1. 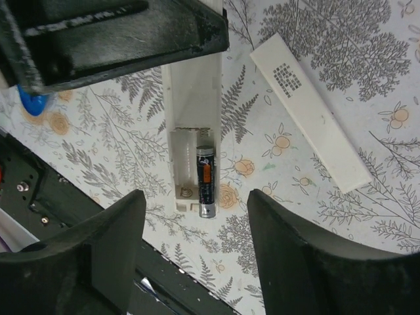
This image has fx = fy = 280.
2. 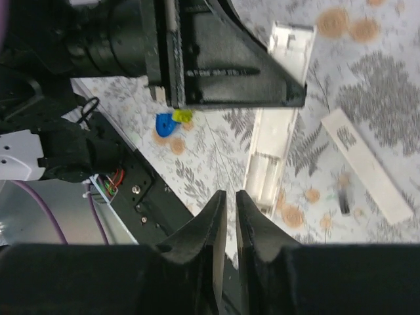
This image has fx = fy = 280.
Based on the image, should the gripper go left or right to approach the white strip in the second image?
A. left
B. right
B
